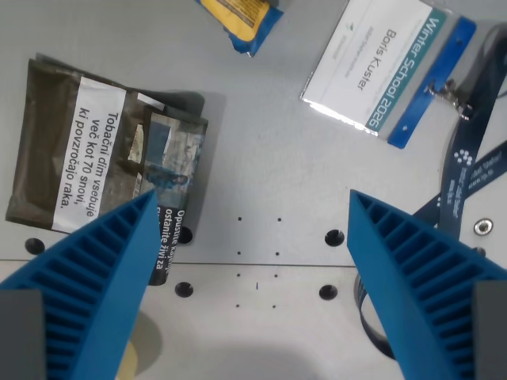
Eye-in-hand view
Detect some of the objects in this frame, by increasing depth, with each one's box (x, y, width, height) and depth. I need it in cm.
1. yellow blue snack wrapper: [196, 0, 87, 56], 33.7 cm
2. brown tobacco pouch: [6, 60, 148, 173], 40.0 cm
3. dark blue lanyard: [354, 39, 153, 320], 41.3 cm

